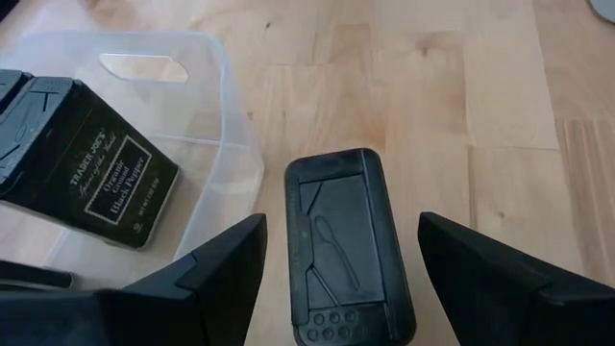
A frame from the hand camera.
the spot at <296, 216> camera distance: 8.9 centimetres
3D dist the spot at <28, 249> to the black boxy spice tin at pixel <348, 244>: 23.0 centimetres
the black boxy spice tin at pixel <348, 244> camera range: 8.2 centimetres
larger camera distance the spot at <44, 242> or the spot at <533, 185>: the spot at <44, 242>
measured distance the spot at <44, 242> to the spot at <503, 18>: 35.0 centimetres
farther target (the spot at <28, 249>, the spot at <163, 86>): the spot at <163, 86>
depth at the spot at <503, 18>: 22.1 centimetres
